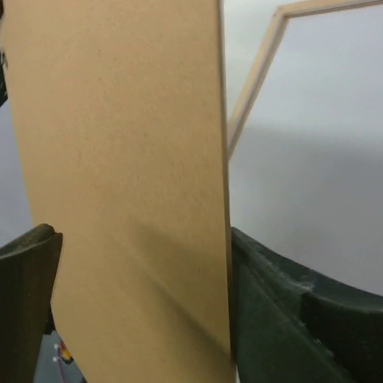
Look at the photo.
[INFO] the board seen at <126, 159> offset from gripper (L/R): left: 0.4 cm
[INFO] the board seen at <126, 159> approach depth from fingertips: 2.8 cm
